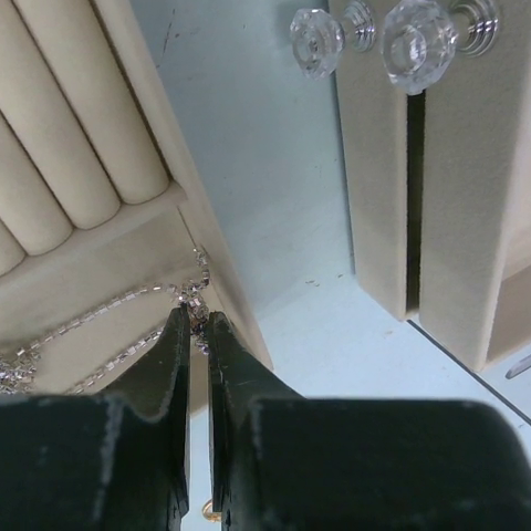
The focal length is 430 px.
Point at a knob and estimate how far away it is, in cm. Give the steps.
Pixel: (424, 33)
Edges: (381, 47), (490, 47)
Span in pixels = 490 - 381 = 109 px
Real span ~ 2.3 cm
Depth = focal length * real span / span in pixels = 430 * 2.3 / 109 = 9.1 cm
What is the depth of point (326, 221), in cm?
18.0
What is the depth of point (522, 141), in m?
0.10
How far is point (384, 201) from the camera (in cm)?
15.0
